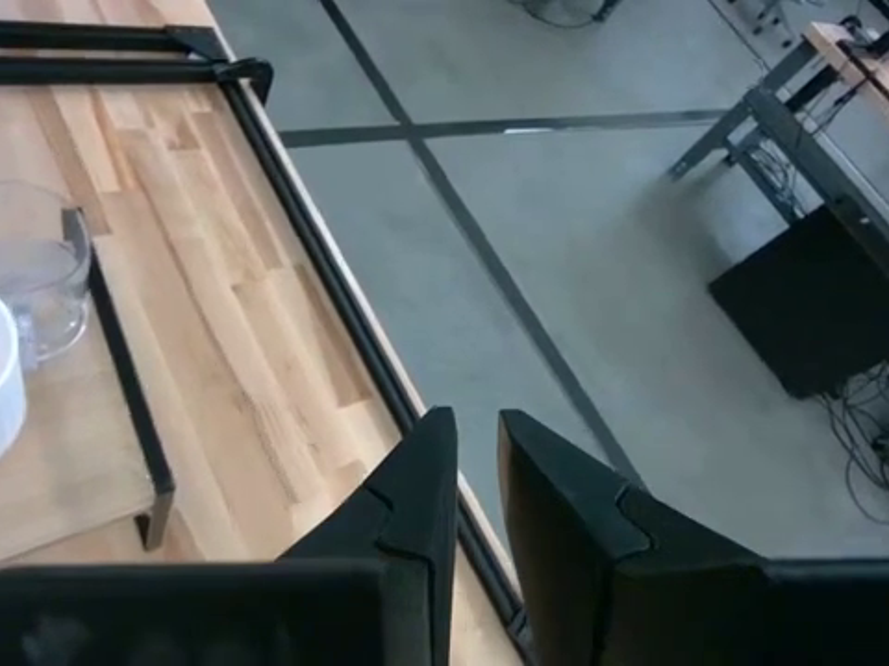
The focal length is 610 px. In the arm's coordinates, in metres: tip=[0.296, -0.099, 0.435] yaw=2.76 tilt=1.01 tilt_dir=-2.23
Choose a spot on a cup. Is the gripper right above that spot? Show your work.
Cup: pixel (6, 230)
Where the gripper would land: (201, 657)
Offset right in the image ≈ -0.173 m
Offset up in the image ≈ 0.196 m
Image right, in the arm's axes = (cos(yaw), sin(yaw)) = (cos(2.76), sin(2.76)) = (-0.928, 0.372)
Image up, in the arm's axes = (-sin(yaw), cos(yaw)) = (-0.372, -0.928)
Move = offset right × image right + offset up × image up = -0.173 × (-0.928, 0.372) + 0.196 × (-0.372, -0.928) = (0.088, -0.246) m
Target = tip + move = (0.296, -0.099) + (0.088, -0.246) = (0.384, -0.345) m
Length of the move = √(0.088² + (-0.246)²) = 0.261 m
Lined up (within 0.02 m)? 0.261 ≥ 0.02, so no
